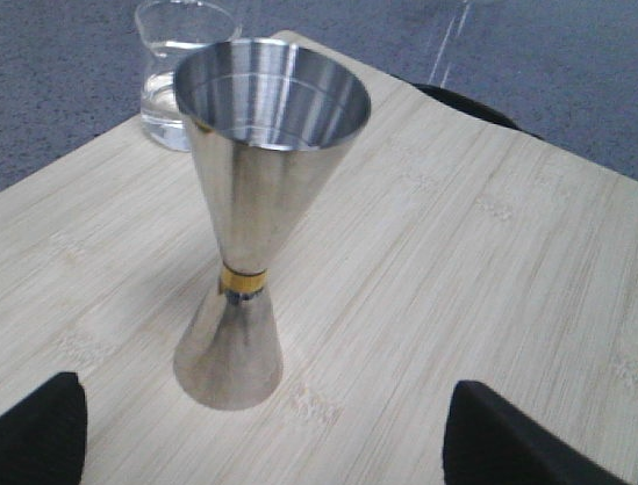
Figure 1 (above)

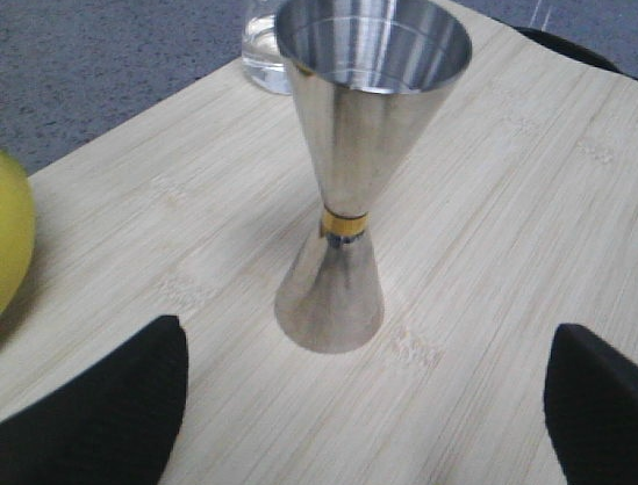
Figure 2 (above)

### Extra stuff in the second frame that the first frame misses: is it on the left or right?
left

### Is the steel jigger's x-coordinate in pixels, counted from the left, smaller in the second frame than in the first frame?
no

